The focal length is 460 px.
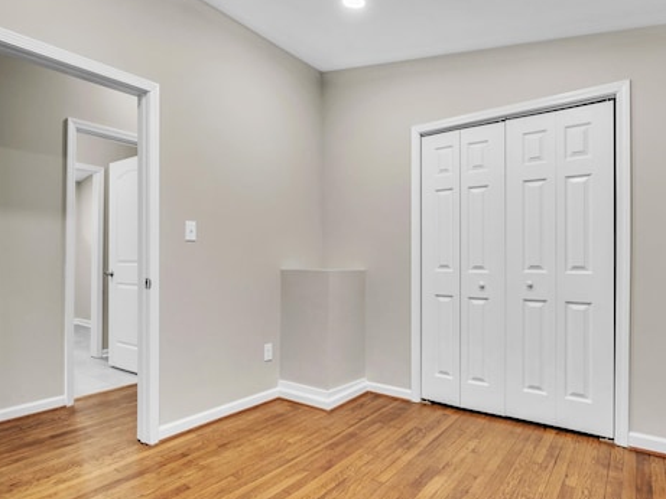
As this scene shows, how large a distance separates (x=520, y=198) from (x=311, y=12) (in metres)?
1.71

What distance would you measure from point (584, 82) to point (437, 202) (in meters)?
1.10

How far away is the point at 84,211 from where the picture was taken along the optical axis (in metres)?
6.67

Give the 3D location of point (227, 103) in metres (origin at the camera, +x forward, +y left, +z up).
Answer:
(2.98, 0.68, 0.94)

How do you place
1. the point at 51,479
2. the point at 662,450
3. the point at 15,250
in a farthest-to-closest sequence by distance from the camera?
1. the point at 15,250
2. the point at 662,450
3. the point at 51,479

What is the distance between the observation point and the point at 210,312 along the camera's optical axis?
2.84 m

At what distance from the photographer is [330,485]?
2093 mm

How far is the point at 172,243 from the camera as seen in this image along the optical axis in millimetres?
2618

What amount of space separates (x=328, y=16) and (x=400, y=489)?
2.63 metres

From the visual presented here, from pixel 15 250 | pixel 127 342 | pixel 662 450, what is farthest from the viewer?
pixel 127 342

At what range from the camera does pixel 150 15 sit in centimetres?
252

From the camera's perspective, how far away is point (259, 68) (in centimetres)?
322

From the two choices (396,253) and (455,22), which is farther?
(396,253)

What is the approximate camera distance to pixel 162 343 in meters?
2.54

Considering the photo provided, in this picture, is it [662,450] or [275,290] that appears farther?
[275,290]

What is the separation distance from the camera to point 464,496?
2.02m

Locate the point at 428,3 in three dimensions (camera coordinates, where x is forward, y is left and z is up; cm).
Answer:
(263, -53, 137)

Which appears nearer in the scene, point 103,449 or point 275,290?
point 103,449

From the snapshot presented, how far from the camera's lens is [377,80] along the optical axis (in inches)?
139

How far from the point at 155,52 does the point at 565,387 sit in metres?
3.06

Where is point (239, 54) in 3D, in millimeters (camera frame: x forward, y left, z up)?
(3055, 617, 1280)

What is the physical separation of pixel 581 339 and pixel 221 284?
220 cm

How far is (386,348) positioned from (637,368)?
1.56 metres
